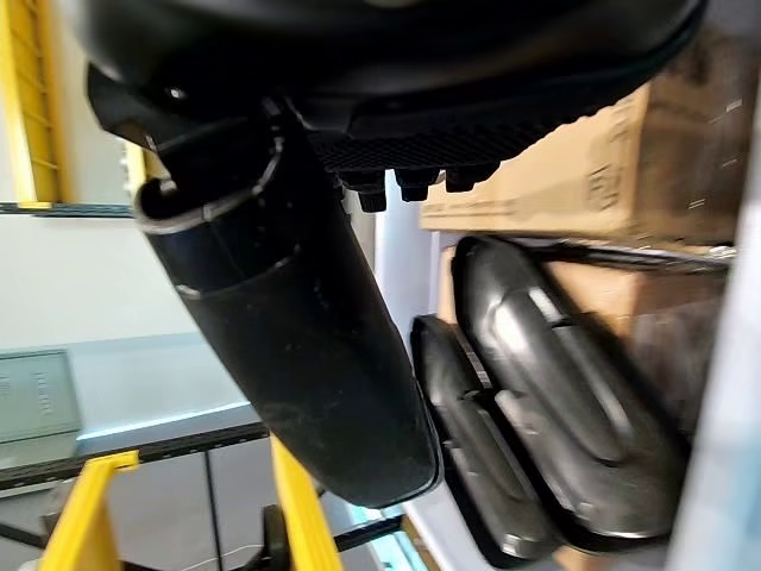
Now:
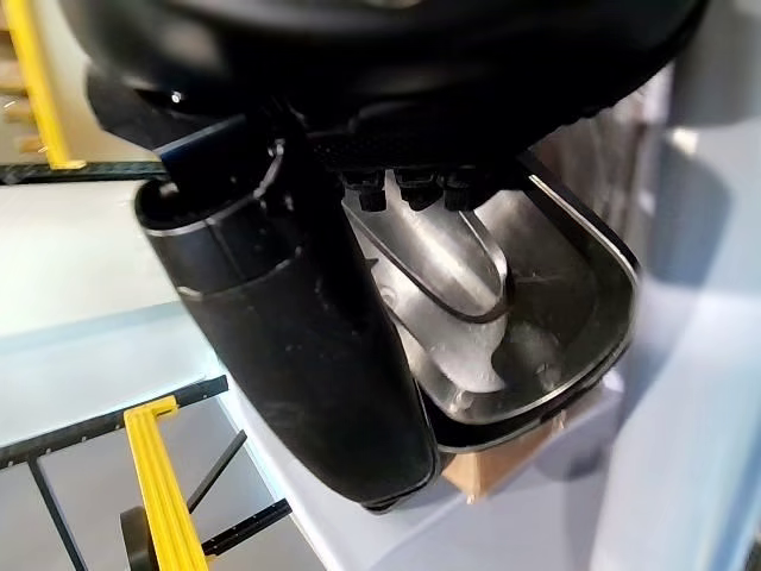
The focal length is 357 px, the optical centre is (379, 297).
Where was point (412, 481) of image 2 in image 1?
on the gripper
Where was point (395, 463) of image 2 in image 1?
on the gripper
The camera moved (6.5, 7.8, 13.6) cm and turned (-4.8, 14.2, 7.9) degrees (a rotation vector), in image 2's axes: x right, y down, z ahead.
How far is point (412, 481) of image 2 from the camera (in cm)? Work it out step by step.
Same point in image 1: it moves with the camera, so can't triangulate
Depth by eye ≈ 9.1 cm
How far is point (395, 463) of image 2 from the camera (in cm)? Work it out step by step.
Same point in image 1: it moves with the camera, so can't triangulate
Depth by eye ≈ 8.5 cm
